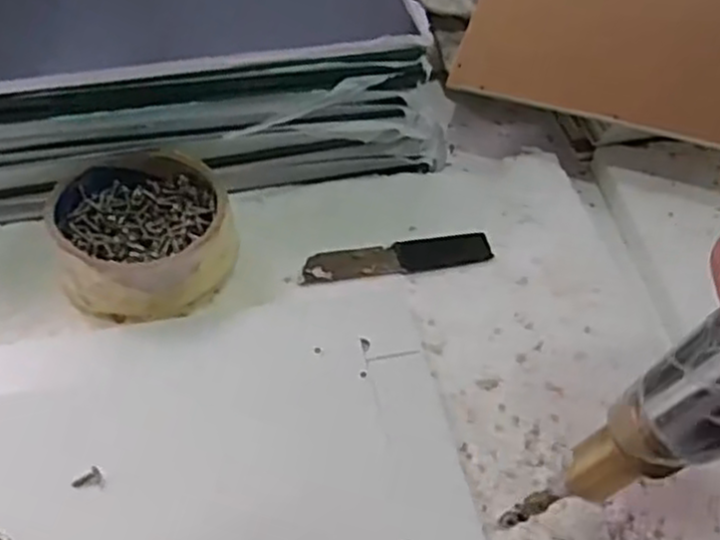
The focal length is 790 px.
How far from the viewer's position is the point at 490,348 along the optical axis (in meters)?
0.387

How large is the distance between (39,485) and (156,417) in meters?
0.050

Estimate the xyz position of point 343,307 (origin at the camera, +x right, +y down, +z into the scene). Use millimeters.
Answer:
(-8, 18, 391)

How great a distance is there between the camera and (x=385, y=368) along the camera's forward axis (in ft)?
1.188

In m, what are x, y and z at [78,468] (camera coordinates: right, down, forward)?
(-0.113, 0.080, 0.322)

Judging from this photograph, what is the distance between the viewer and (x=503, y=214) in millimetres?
444

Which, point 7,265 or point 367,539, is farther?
point 7,265

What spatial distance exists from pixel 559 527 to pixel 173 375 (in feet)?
0.591

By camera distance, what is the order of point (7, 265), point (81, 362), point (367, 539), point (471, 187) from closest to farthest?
point (367, 539), point (81, 362), point (7, 265), point (471, 187)

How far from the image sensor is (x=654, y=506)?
1.102 feet

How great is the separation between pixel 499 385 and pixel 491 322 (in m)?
0.036

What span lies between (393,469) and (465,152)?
24.7cm

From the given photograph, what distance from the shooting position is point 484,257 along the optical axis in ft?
1.390

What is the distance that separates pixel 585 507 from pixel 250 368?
0.524 ft

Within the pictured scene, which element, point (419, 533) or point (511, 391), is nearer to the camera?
point (419, 533)

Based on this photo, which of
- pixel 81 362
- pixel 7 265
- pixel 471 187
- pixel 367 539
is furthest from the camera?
pixel 471 187

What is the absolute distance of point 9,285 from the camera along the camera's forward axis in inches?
15.67

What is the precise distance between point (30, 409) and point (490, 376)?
0.205m

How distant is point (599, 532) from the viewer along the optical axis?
1.084ft

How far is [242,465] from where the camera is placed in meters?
0.327

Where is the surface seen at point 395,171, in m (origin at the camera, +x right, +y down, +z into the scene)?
(0.021, -0.058, 0.467)

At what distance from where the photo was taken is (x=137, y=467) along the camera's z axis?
0.324m

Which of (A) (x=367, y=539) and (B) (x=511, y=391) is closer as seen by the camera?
(A) (x=367, y=539)
